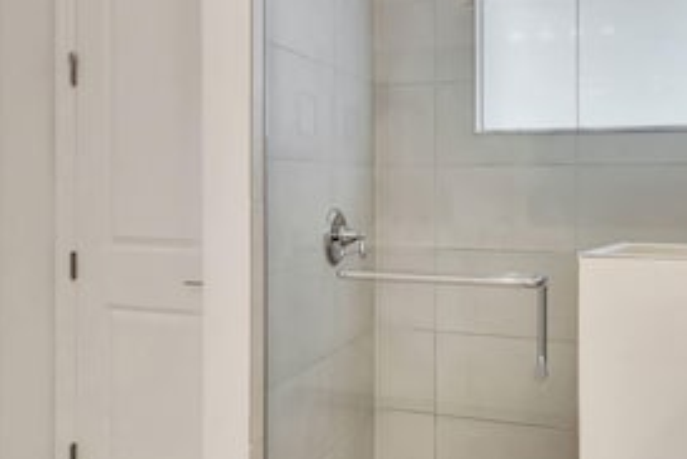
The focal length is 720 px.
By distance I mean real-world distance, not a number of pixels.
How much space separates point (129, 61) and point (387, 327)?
3.74ft

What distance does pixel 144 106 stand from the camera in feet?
7.12

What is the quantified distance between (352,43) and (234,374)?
958 mm

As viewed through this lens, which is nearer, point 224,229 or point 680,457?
point 680,457

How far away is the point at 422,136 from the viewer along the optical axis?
206 cm

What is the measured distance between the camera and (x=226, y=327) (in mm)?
1726

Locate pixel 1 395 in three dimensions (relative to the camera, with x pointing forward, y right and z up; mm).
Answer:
(2083, -1003, -481)

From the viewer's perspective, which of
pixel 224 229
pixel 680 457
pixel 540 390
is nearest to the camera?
pixel 680 457

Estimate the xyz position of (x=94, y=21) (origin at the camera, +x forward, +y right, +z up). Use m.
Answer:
(2.20, -0.79, 0.66)

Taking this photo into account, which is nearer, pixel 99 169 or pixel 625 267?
pixel 625 267

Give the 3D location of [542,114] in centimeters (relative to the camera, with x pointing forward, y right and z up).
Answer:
(196, 54, 32)

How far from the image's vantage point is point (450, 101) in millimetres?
2029

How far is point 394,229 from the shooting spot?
6.85 feet

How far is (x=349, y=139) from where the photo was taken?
2028mm

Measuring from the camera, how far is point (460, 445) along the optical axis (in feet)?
7.11

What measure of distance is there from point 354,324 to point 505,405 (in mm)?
482

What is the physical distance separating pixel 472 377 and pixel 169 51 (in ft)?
4.34

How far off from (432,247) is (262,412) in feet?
2.22

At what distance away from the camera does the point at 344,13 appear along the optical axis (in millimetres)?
1982

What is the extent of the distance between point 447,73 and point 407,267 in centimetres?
57

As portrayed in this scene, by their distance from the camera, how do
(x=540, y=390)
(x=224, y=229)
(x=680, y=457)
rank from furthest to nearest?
(x=540, y=390), (x=224, y=229), (x=680, y=457)

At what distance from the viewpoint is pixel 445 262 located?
208 cm

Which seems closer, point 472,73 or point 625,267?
point 625,267
